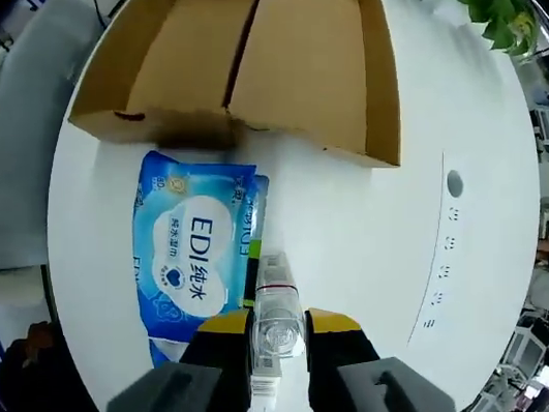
Q1. how far apart the surface at [390, 85] and the surface at [244, 210]
(a) 295 millimetres (b) 428 millimetres (c) 203 millimetres
A1. (c) 203 millimetres

Q2. Can you tell how far the surface at [244, 210] is from the camera?
(a) 175 millimetres (b) 656 millimetres (c) 422 millimetres (d) 272 millimetres
A2. (a) 175 millimetres

Q3. From where this photo was taken, how far away is the surface at [390, 85]?
(a) 267 millimetres (b) 382 millimetres (c) 547 millimetres (d) 187 millimetres
A3. (d) 187 millimetres

